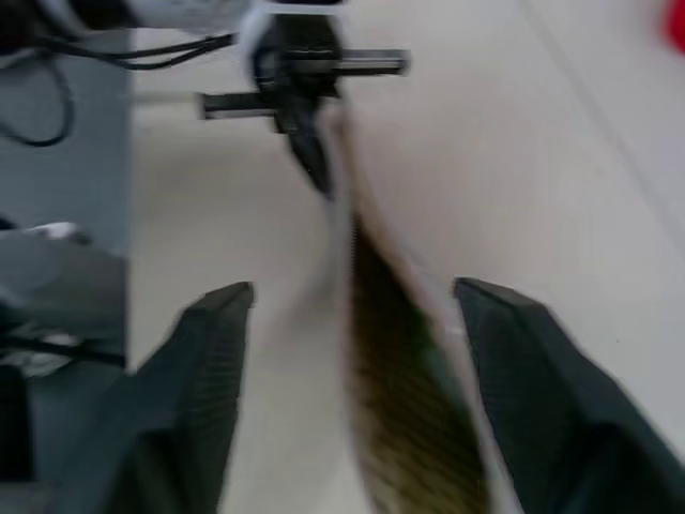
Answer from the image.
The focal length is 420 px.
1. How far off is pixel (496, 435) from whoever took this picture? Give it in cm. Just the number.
7.8
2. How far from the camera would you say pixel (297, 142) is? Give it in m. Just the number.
0.216
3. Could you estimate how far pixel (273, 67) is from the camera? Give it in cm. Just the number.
20.9
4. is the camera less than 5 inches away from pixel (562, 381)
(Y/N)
Y
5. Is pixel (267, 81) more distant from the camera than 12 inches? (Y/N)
N
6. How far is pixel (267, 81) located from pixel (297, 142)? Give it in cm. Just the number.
3.5
